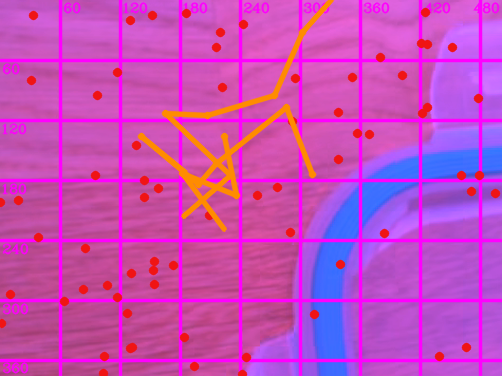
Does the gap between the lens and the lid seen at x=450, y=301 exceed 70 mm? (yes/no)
Yes.
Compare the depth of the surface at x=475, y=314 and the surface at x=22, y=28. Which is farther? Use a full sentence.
Between the surface at x=22, y=28 and the surface at x=475, y=314, the one that lies farther from the camera is the surface at x=475, y=314.
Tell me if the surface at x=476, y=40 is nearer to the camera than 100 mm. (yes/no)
No.
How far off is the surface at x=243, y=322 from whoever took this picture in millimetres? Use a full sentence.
Seen from the camera, the surface at x=243, y=322 lies at a depth of 143 mm.
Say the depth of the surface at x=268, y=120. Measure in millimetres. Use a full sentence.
The surface at x=268, y=120 is at a depth of 146 mm.
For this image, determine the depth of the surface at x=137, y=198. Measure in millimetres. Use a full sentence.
In camera coordinates, the surface at x=137, y=198 has a depth of 138 mm.
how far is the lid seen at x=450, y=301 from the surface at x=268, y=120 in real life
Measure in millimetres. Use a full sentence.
The segment joining the surface at x=268, y=120 and the lid seen at x=450, y=301 has a length of 64 mm.
